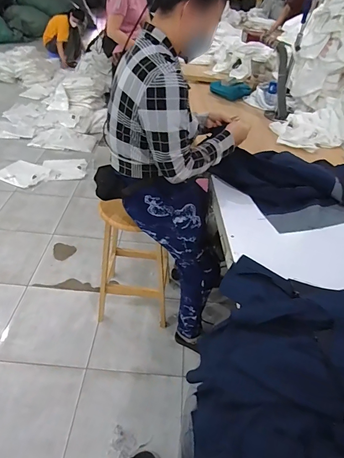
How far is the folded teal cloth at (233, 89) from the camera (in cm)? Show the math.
Edges: (209, 88), (251, 91)
Real size ~ 22.7 cm
Size in pixels = sqrt((251 - 209)**2 + (91 - 88)**2) = 42 px
Focal length ~ 330 px
Distance = focal length * real size / size in pixels = 330 * 22.7 / 42 = 178.4 cm
